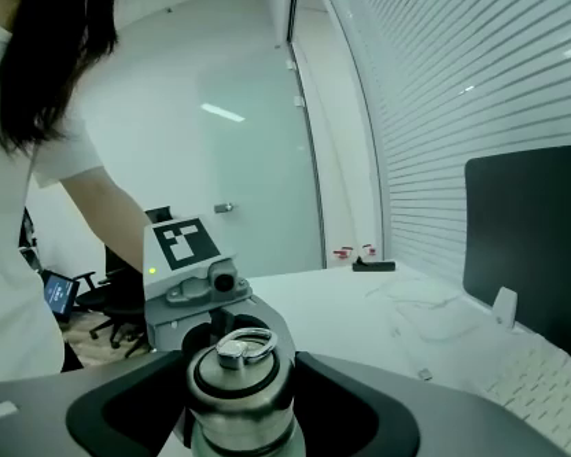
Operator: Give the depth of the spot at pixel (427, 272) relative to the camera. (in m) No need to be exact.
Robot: 0.5m
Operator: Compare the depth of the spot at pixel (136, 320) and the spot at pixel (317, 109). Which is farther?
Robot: the spot at pixel (317, 109)
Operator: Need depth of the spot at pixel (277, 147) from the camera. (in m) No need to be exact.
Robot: 1.5m
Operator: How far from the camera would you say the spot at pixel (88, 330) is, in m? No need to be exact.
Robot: 1.3m
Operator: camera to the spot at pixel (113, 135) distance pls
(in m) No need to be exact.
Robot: 1.5m
